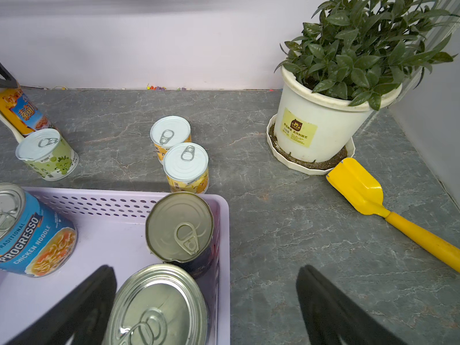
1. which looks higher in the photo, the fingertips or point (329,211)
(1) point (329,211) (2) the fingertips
(1) point (329,211)
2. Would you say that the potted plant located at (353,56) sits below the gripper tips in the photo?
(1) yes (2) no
(2) no
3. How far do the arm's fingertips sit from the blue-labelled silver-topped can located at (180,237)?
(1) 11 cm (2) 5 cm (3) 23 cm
(1) 11 cm
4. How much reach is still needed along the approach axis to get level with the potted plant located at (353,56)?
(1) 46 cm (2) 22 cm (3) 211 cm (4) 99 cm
(2) 22 cm
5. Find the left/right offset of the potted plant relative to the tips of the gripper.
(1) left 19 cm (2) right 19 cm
(2) right 19 cm
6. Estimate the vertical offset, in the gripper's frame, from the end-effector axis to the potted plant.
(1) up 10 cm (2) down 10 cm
(1) up 10 cm
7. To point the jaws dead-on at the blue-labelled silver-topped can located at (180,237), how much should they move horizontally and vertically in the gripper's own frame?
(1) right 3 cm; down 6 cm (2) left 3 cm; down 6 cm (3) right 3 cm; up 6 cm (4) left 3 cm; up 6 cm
(2) left 3 cm; down 6 cm
